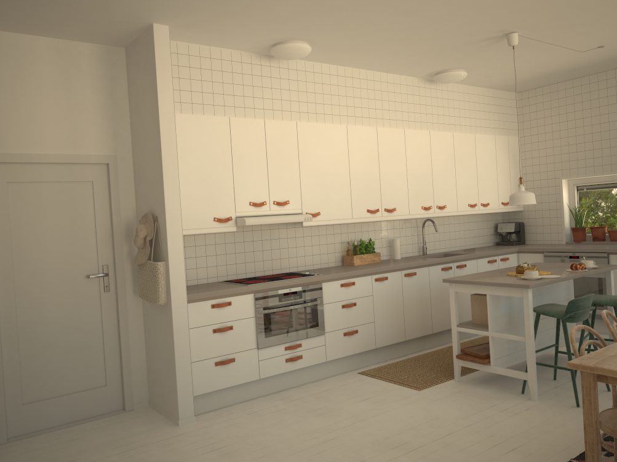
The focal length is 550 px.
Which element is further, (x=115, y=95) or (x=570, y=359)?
(x=115, y=95)

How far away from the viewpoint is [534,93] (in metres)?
6.86

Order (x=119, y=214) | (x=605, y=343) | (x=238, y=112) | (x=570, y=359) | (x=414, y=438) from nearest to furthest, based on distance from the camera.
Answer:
1. (x=605, y=343)
2. (x=414, y=438)
3. (x=570, y=359)
4. (x=119, y=214)
5. (x=238, y=112)

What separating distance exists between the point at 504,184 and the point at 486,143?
0.59m

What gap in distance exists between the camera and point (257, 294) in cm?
440

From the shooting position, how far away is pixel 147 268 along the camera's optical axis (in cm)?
407

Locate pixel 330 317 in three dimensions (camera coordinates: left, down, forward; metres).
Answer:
(-0.19, 0.77, 4.85)

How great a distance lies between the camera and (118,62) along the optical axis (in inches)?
171

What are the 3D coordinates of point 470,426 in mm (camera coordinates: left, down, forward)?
(-1072, 1292, 3607)

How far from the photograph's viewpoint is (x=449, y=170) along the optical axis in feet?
20.4

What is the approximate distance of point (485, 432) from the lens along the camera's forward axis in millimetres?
3504

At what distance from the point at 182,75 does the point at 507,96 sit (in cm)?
441

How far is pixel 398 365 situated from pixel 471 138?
2.92 m

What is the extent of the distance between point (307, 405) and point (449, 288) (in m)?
1.50

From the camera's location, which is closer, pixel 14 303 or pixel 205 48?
pixel 14 303

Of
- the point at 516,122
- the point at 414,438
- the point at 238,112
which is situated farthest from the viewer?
the point at 516,122

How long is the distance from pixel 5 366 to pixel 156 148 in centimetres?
187

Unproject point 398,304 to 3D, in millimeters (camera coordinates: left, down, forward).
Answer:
(-889, 722, 5363)

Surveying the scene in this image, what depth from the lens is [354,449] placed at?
3371 mm

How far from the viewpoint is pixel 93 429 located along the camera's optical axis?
3.99 meters

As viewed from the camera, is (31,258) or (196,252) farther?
(196,252)

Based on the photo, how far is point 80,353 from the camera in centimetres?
417

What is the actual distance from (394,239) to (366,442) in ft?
9.40
